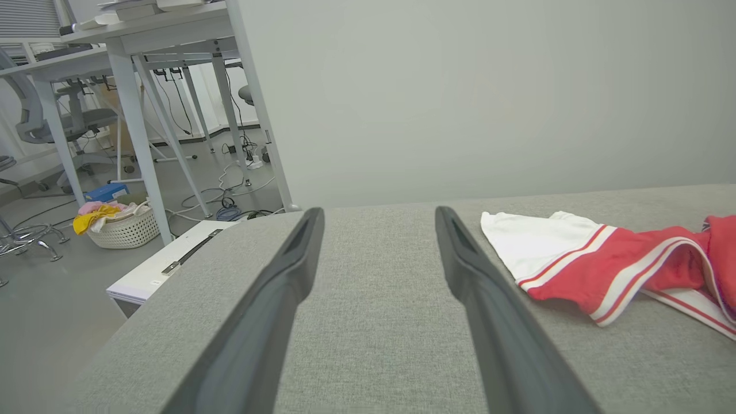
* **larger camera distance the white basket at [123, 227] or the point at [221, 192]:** The point at [221, 192]
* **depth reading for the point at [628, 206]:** 38.3 cm
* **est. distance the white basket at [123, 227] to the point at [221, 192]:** 53.0 cm
